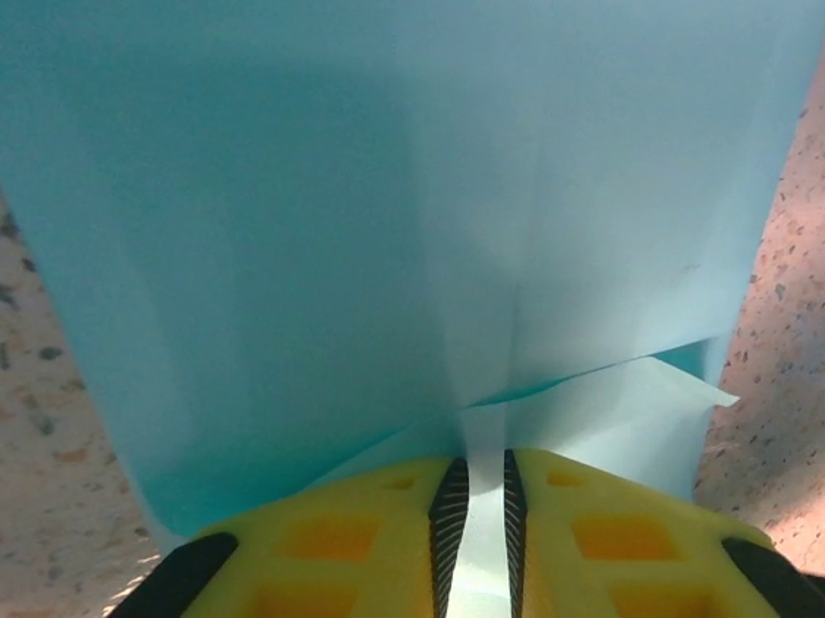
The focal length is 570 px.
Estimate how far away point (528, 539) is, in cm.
6.6
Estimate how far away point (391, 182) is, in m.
0.067
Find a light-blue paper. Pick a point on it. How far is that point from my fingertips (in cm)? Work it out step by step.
Where the fingertips would meet: at (476, 475), depth ~ 9.3 cm
Light-blue paper: at (353, 177), depth ~ 6.5 cm
Ahead = object depth - fingertip depth = 6.5 - 9.3 = -2.8 cm
Right of the fingertips ~ -1.4 cm
Down from the fingertips ~ -4.4 cm
Total distance = sqrt(ahead**2 + right**2 + down**2) = sqrt((-2.8)**2 + (-1.4)**2 + (-4.4)**2) = 5.4 cm
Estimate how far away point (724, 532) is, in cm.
6.3
